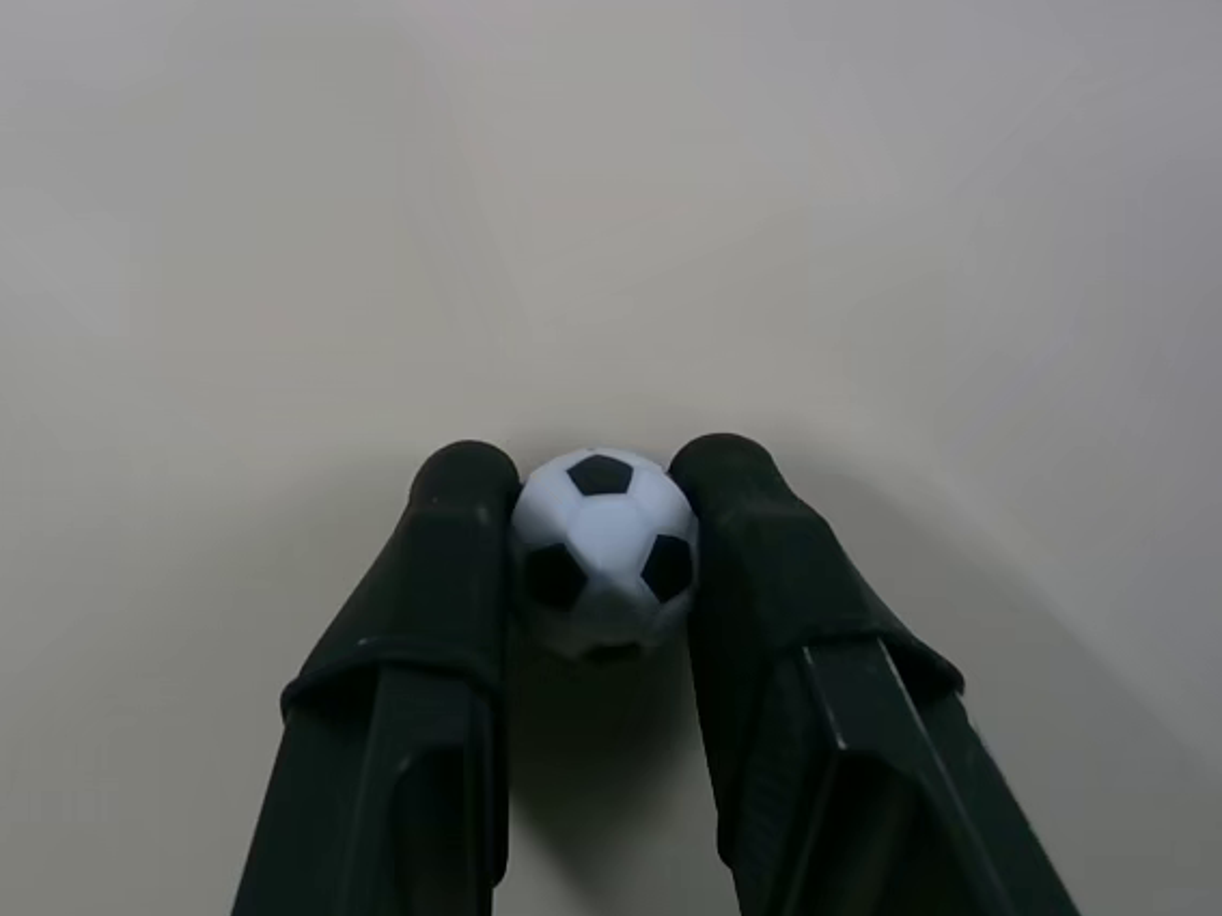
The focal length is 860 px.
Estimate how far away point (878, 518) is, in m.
0.108
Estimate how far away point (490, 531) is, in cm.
7.5
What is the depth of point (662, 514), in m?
0.080
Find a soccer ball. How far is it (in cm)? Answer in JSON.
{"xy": [604, 554], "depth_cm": 7.7}
